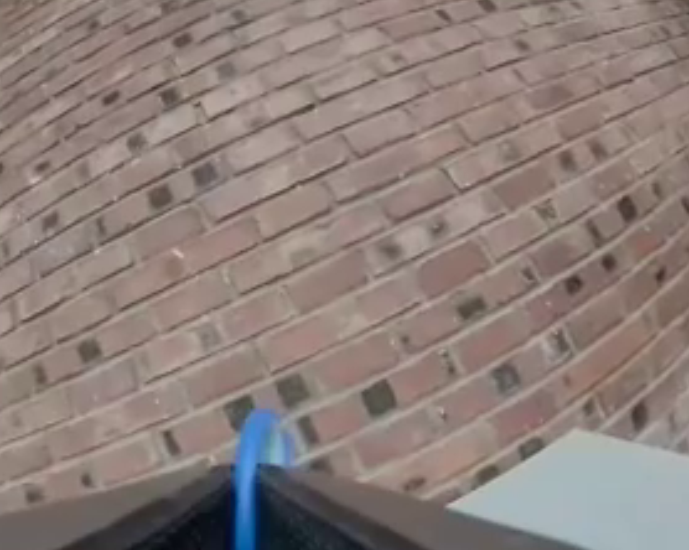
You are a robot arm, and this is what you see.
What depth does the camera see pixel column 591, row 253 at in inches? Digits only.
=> 23.5
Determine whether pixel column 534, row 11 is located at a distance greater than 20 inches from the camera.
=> Yep.
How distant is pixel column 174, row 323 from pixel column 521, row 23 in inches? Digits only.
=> 34.7
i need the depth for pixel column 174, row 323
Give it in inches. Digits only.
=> 19.7
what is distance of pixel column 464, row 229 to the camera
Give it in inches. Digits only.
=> 22.8
